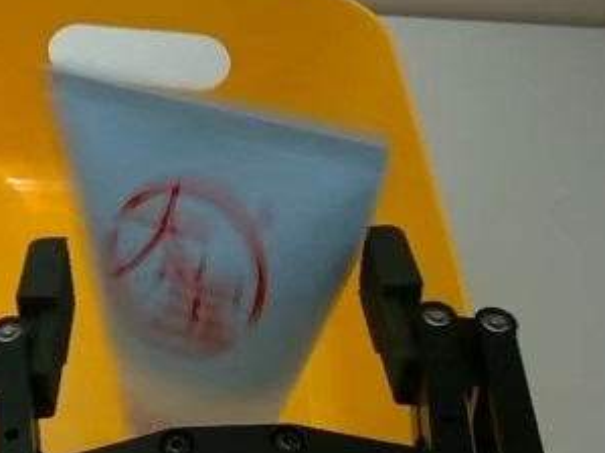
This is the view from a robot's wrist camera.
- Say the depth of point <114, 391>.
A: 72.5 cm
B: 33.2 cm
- B
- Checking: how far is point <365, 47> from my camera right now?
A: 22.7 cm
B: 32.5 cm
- B
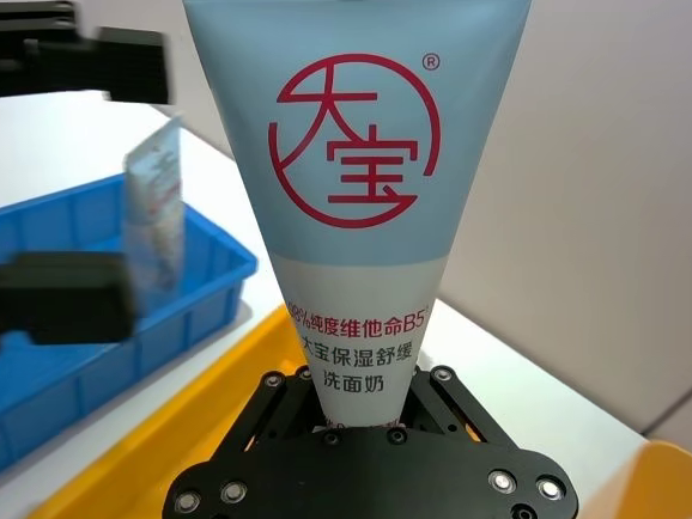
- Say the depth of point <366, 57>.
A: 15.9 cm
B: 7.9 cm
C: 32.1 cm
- B
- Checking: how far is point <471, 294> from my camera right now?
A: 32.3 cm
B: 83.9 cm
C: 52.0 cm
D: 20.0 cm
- C
